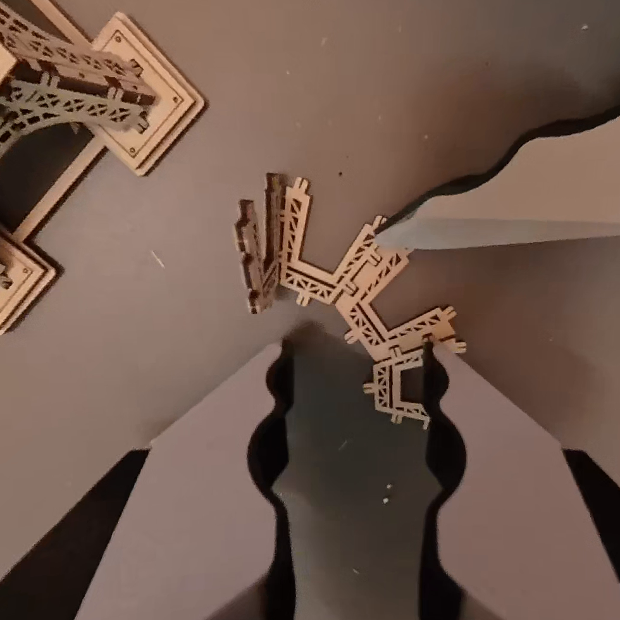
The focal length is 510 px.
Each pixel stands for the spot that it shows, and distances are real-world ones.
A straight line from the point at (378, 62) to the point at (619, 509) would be 4.7 inches long.
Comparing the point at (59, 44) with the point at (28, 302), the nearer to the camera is the point at (59, 44).
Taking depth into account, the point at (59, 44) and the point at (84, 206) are 1.5 inches apart.
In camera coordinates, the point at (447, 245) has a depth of 4.9 inches.
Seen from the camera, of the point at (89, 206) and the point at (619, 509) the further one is the point at (89, 206).
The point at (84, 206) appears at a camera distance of 5.8 inches.
